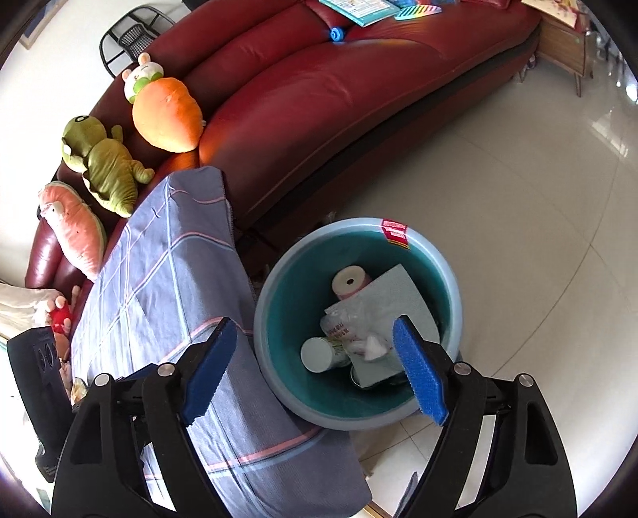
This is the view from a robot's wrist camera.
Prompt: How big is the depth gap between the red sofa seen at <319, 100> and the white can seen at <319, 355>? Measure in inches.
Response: 5.9 inches.

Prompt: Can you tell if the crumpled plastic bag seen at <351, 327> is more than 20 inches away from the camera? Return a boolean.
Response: False

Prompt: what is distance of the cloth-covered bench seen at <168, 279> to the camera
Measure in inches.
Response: 12.2 inches.

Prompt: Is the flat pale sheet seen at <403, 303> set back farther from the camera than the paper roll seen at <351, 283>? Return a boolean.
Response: False

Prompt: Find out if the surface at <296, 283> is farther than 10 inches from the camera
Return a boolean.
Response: True

